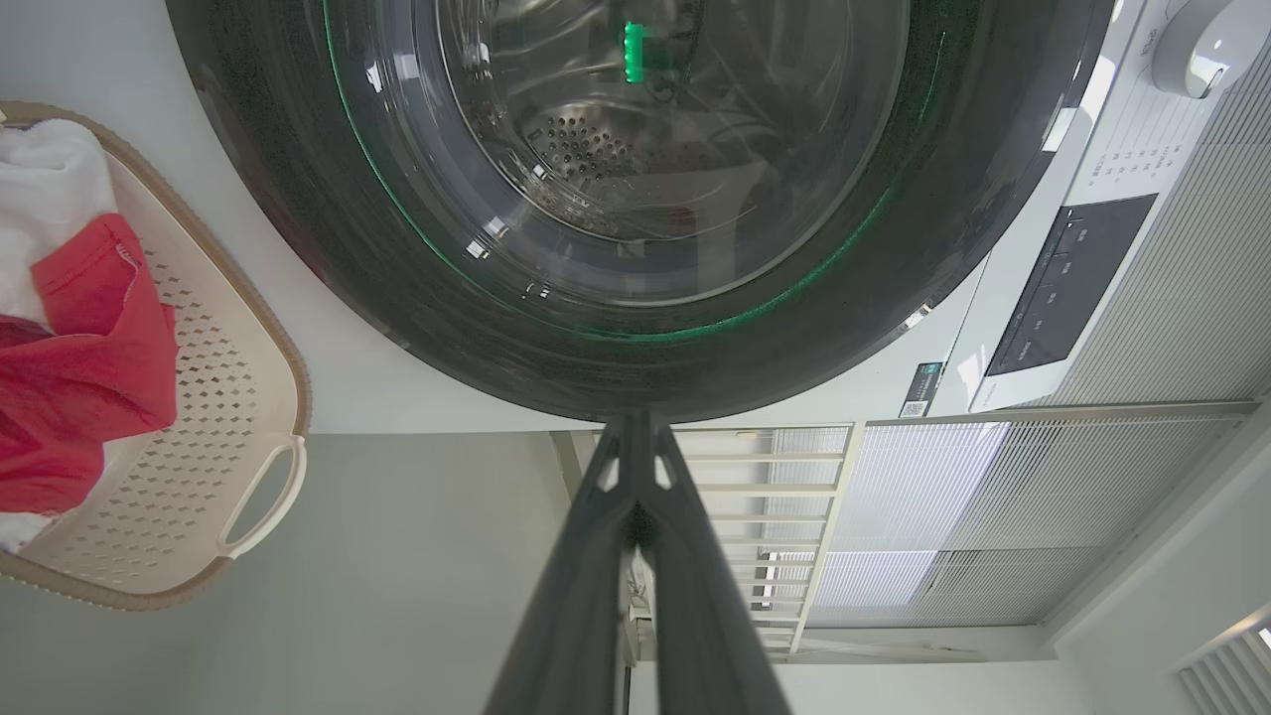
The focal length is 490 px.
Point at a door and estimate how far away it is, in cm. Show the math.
Location: (328, 247)
Edges: (264, 211), (1019, 211)
Span in the image = 1019 - 264 = 755 px
Real span ≈ 47.7 cm
Depth = focal length * real span / span in the image = 490 * 47.7 / 755 = 31.0 cm
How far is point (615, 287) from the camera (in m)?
0.38
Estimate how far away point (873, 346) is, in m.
0.35
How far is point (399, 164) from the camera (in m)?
0.32
